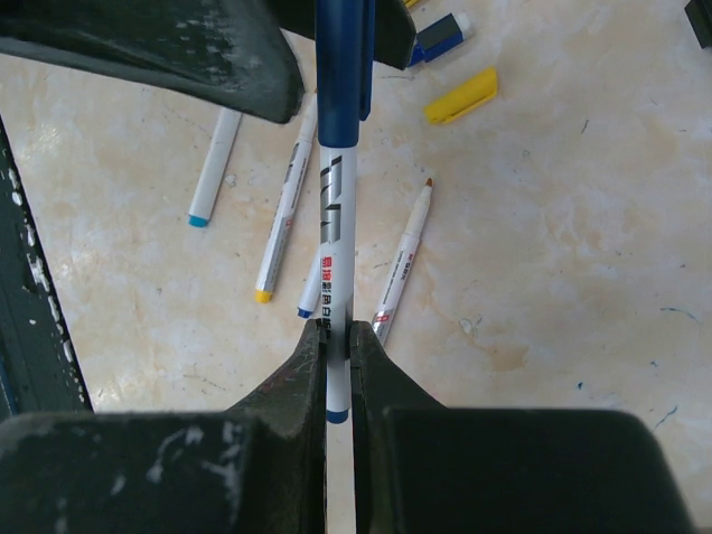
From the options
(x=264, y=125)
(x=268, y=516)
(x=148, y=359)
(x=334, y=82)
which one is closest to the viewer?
(x=268, y=516)

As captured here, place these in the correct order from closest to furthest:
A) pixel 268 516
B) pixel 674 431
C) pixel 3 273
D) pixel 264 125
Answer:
pixel 268 516 < pixel 674 431 < pixel 264 125 < pixel 3 273

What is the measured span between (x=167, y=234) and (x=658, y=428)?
1.000 feet

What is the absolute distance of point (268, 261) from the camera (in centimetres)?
26.3

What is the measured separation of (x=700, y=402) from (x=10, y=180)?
47.0 centimetres

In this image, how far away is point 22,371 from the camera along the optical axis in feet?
1.071

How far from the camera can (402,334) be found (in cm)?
24.8

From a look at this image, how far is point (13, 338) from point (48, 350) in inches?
1.36

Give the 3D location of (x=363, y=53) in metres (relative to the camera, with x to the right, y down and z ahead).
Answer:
(0.002, -0.053, 0.108)

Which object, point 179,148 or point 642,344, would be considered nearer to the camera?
point 642,344

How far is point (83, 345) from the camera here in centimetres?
31.3

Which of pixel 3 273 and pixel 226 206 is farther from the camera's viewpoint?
pixel 3 273

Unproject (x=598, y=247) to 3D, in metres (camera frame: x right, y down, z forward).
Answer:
(0.123, -0.010, 0.221)

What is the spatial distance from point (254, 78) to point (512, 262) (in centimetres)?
18.1

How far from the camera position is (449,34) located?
0.761 feet

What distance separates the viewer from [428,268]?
9.64 inches

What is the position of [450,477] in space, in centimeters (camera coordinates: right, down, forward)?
(0.7, 1.5, 3.1)

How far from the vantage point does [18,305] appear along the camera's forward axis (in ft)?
1.082

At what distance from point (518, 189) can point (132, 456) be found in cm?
23.2

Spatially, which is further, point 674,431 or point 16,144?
point 16,144

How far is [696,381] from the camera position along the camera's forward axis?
207 millimetres

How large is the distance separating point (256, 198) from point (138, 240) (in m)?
0.095

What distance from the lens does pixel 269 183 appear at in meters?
0.274
